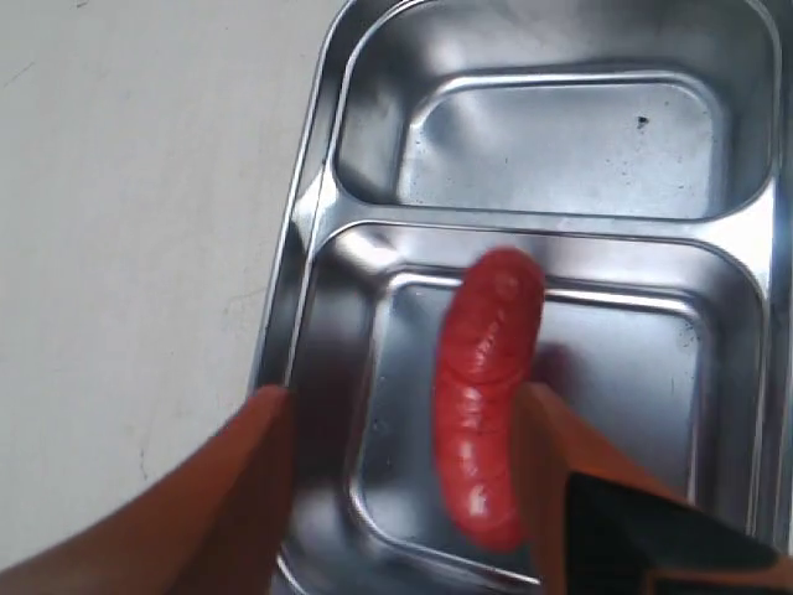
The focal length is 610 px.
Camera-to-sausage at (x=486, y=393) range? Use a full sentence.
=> Seen from the camera, the sausage at (x=486, y=393) lies at a depth of 174mm.
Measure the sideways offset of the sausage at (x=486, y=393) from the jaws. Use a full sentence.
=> Relative to the jaws, the side-to-side position of the sausage at (x=486, y=393) is 24mm right.
